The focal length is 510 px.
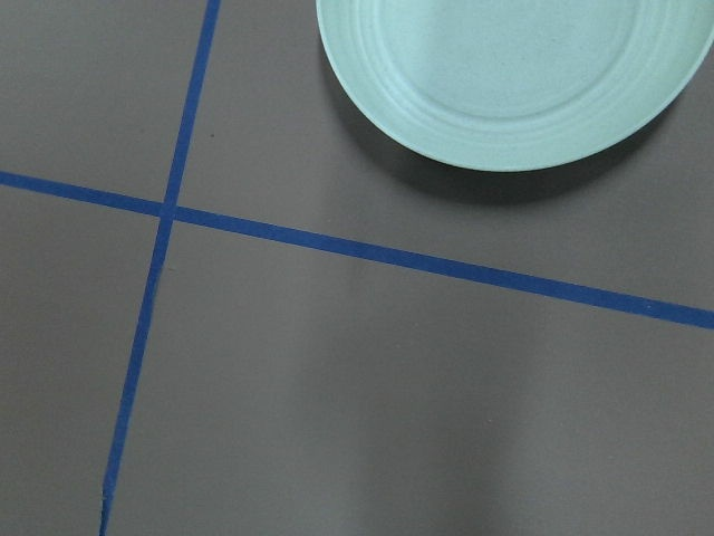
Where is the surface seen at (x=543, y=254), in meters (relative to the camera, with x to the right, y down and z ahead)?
(0.115, -0.007, 0.317)

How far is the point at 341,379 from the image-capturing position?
1.103 ft

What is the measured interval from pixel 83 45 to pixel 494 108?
30.5cm

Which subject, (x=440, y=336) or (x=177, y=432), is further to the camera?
(x=177, y=432)

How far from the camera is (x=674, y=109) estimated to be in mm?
307

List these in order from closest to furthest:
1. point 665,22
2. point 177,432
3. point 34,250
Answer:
point 665,22 → point 177,432 → point 34,250

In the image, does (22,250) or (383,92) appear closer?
(383,92)

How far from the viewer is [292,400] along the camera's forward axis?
1.121 ft

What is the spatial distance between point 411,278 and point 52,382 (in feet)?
0.89

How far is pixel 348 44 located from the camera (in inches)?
12.74

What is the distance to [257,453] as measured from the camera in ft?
1.13

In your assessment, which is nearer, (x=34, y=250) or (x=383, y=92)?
(x=383, y=92)

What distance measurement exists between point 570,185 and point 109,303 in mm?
322

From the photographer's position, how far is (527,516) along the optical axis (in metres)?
0.31

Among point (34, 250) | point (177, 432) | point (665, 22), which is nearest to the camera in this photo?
point (665, 22)

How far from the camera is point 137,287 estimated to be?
36.6 centimetres

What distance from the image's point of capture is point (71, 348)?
373 millimetres

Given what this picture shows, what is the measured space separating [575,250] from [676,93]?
0.327ft

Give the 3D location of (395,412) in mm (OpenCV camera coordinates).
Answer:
(24, 94, 329)

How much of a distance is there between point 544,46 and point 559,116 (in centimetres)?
4.8

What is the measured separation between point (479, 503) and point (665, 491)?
107 mm

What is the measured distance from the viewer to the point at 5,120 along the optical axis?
1.290 ft

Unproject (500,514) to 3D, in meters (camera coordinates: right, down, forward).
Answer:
(0.088, 0.152, 0.315)
